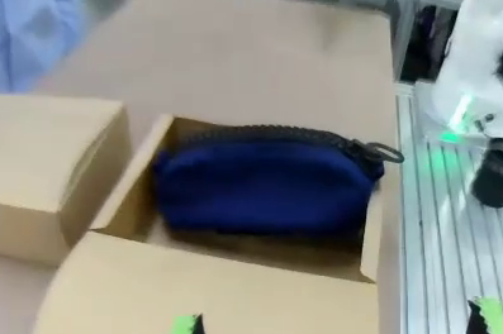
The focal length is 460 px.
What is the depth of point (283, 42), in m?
0.83
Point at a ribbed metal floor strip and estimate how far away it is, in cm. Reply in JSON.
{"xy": [465, 259], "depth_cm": 68.3}
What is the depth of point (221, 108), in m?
0.65
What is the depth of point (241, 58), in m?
0.76
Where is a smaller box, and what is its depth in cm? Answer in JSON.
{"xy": [17, 177], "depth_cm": 37.4}
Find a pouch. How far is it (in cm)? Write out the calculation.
Position in the image: (265, 182)
Edge pixels: (153, 174), (376, 186)
Size in pixels = sqrt((376 - 153)**2 + (186 - 174)**2) = 223 px
Physical size ~ 21.7 cm
Distance = focal length * physical size / size in pixels = 460 * 21.7 / 223 = 44.8 cm
